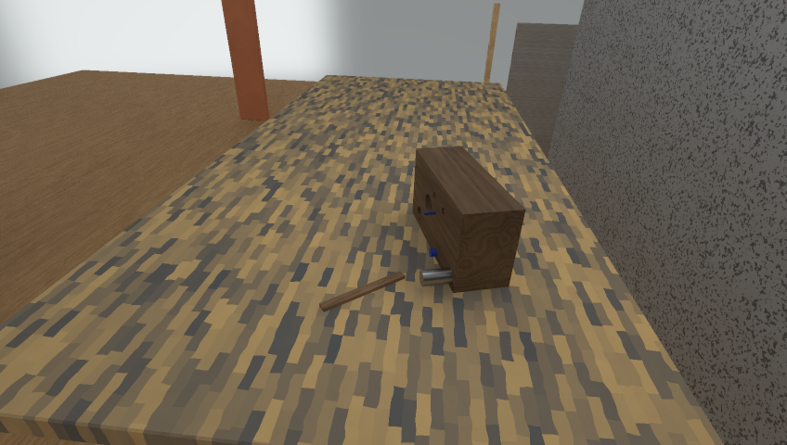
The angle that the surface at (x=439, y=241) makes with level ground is 90°.
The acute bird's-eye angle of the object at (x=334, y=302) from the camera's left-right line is 34°.
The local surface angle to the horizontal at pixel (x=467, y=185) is 0°.
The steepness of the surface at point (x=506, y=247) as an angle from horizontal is 90°.
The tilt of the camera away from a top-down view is 60°.
